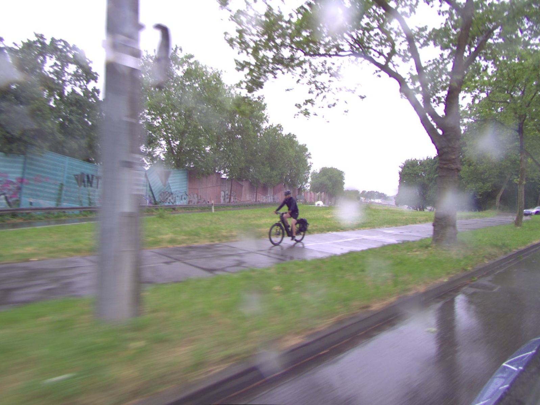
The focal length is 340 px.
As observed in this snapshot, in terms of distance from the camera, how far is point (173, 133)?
36.6 metres

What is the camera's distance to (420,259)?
26.7ft

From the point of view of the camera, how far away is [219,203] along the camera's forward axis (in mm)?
46394

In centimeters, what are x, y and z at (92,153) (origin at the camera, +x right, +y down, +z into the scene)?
(-2104, -560, 3826)

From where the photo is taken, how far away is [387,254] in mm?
9212

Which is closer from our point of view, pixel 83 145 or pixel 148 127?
pixel 83 145

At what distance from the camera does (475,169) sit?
62301mm

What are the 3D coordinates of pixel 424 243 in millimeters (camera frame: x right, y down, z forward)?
(5057, 1290, 11496)

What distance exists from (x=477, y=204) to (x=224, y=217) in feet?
189

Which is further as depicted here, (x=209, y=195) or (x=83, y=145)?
(x=209, y=195)

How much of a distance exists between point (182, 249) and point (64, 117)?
23.1 metres

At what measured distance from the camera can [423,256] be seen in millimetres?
8846

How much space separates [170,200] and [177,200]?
1.48 m

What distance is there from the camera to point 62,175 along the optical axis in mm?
24035

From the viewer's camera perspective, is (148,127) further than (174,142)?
No

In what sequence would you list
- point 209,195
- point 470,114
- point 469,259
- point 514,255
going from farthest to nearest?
1. point 209,195
2. point 470,114
3. point 514,255
4. point 469,259

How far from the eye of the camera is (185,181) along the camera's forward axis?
40256 millimetres

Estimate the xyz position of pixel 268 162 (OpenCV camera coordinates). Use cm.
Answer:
(-53, -823, 7175)

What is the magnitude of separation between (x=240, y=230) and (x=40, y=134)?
20.1 metres

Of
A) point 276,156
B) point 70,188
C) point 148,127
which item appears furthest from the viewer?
point 276,156

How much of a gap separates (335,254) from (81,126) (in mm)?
29643

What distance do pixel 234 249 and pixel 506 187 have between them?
64.0 metres

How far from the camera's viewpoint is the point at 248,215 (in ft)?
89.3
